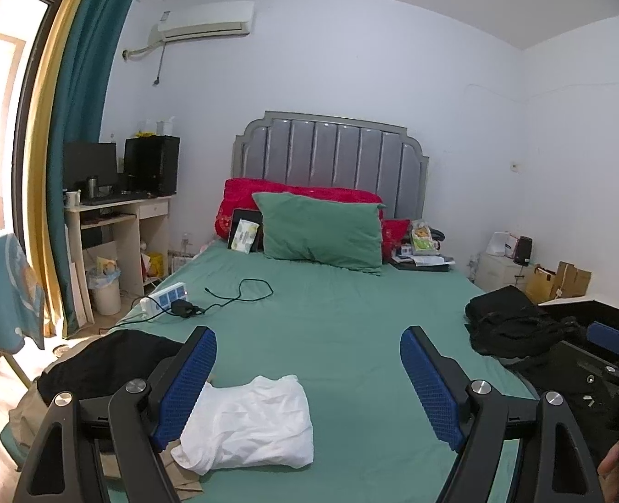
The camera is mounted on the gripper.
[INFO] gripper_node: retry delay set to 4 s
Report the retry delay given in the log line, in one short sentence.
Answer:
The retry delay is 4 s.
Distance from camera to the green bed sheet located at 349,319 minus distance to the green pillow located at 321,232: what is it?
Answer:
approx. -1.6 feet
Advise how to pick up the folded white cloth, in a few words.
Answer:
Grip gently, supporting the folds from below.
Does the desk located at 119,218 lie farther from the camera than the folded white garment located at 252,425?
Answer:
yes
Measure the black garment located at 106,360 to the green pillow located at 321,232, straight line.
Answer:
approx. 3.6 feet
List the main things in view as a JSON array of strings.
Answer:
["bed", "headboard", "green pillow", "red bedding", "white cloth", "dark clothing", "power strip", "desk", "monitor", "air conditioner", "curtains", "trash bin", "cardboard box", "gripper fingers"]
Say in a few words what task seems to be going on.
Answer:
Folding or tidying clothes on a bed.
